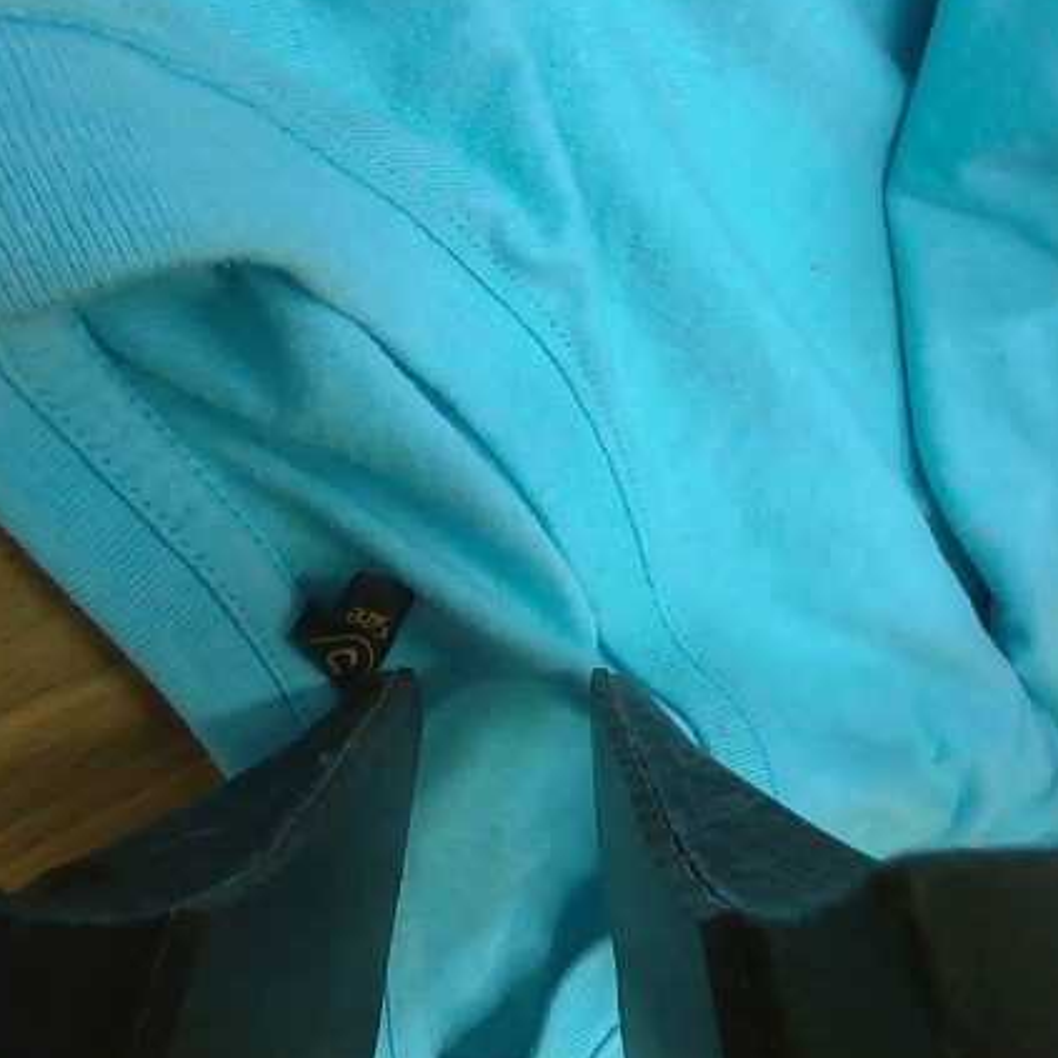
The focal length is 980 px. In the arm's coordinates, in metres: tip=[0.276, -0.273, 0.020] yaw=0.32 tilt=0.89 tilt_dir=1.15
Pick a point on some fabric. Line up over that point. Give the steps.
Fabric: at (756, 331)
Where the gripper would land: (481, 680)
Gap right in the image ≈ 0.057 m
Gap up in the image ≈ 0.052 m
Image right, in the arm's axes = (cos(yaw), sin(yaw)) = (cos(0.32), sin(0.32)) = (0.949, 0.315)
Image up, in the arm's axes = (-sin(yaw), cos(yaw)) = (-0.315, 0.949)
Move = gap right × image right + gap up × image up = 0.057 × (0.949, 0.315) + 0.052 × (-0.315, 0.949) = (0.038, 0.067) m
New position = tip + move = (0.276, -0.273) + (0.038, 0.067) = (0.314, -0.206) m
Distance to move = √(0.038² + 0.067²) = 0.077 m
Already lined up (within 0.02 m)? 0.077 ≥ 0.02, so no
